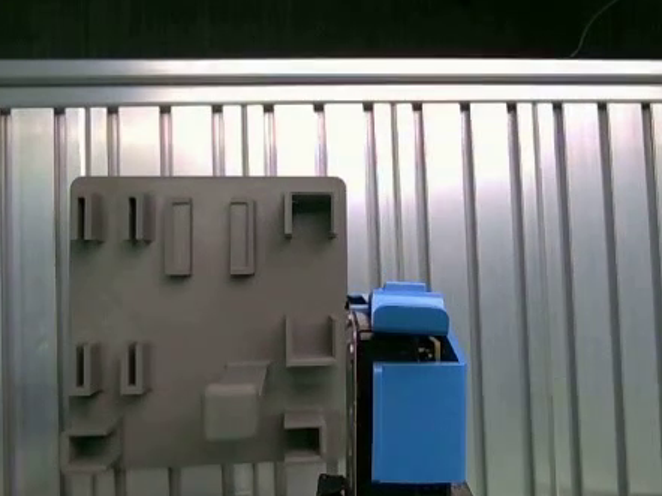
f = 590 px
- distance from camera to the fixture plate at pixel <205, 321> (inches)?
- 17.7 inches
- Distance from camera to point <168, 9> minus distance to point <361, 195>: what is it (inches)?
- 31.6 inches
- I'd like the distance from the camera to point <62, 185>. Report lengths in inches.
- 18.0 inches
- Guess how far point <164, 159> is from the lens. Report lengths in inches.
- 18.3 inches
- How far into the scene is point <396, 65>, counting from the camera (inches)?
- 18.7 inches
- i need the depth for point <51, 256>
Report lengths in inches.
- 17.9 inches
